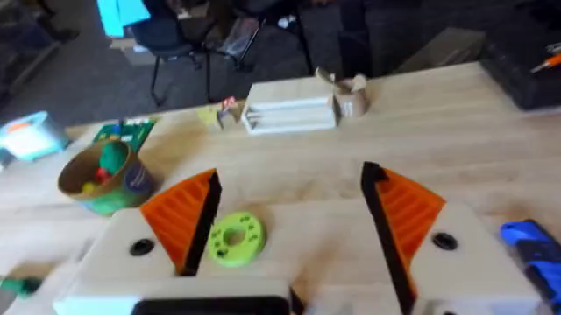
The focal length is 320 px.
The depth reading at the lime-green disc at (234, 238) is 509 mm.
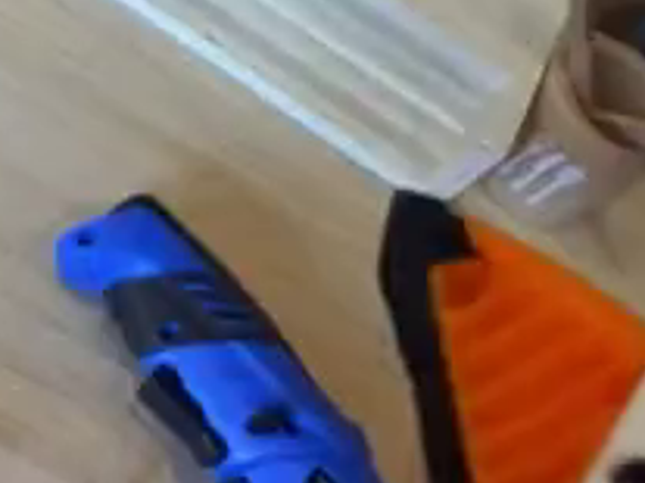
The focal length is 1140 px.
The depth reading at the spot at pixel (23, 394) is 371 mm.
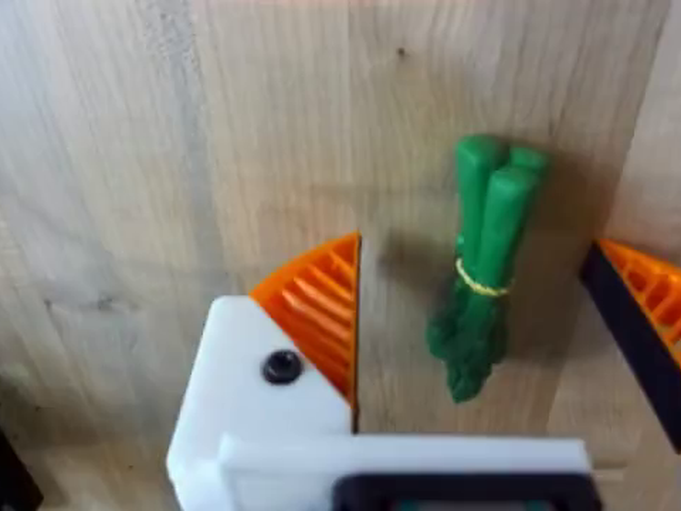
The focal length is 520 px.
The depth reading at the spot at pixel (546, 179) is 180 mm.
